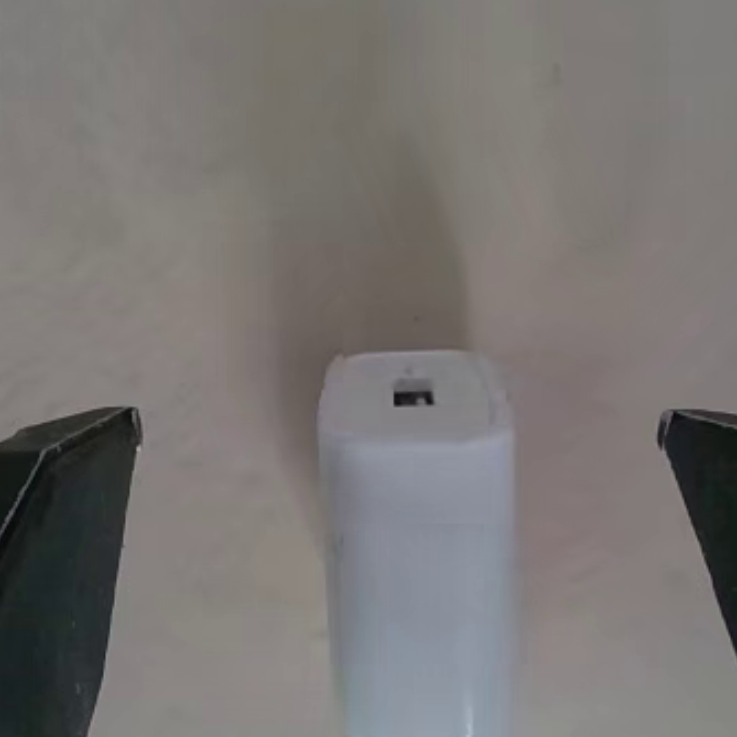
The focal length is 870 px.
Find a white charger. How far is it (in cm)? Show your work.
Pixel: (414, 557)
Endpoints: (328, 576), (513, 576)
Size in pixels = 513 - 328 = 185 px
True size ≈ 2.2 cm
Distance = focal length * true size / size in pixels = 870 * 2.2 / 185 = 10.3 cm
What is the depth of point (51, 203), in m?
0.127
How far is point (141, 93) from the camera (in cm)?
12.1
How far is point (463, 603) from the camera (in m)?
0.104
